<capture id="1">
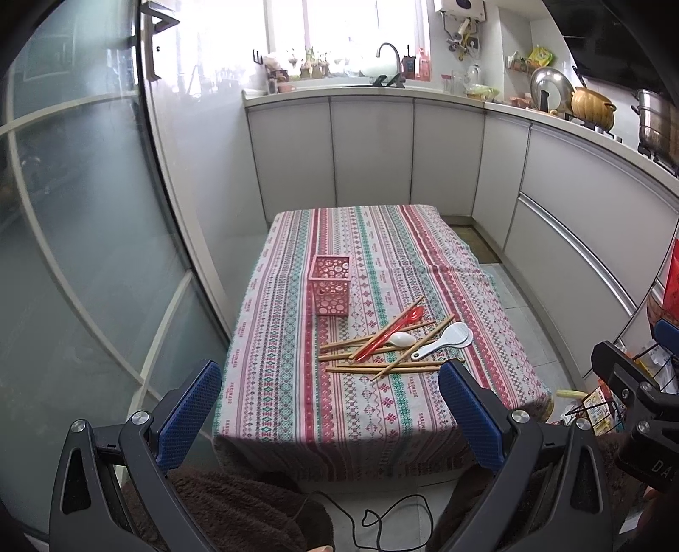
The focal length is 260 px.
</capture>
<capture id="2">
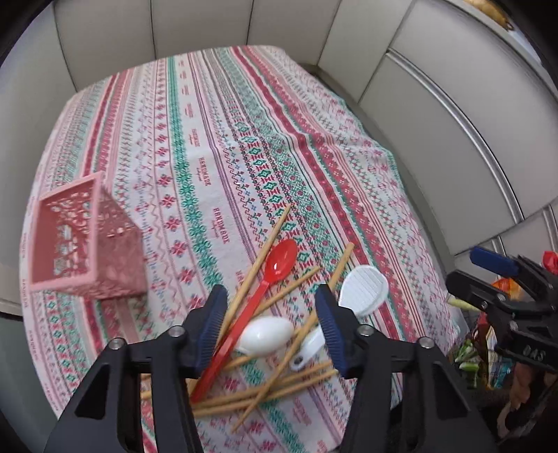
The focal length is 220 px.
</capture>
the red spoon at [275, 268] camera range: 212 mm.
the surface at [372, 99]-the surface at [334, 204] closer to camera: The surface at [334, 204].
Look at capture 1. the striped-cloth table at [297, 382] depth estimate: 422 mm.
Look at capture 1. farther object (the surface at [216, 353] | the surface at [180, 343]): The surface at [216, 353].
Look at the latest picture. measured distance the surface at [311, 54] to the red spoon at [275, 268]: 1164 mm.
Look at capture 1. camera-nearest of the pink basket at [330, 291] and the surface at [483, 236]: The pink basket at [330, 291].
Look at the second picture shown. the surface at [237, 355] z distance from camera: 177 mm.
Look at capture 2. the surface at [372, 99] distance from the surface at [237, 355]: 958 mm.
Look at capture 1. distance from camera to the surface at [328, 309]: 529 mm.
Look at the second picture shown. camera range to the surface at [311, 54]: 808 mm.
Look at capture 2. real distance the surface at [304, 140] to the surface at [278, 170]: 67 mm.
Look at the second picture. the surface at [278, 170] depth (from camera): 256 mm.
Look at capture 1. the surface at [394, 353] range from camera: 462 mm.
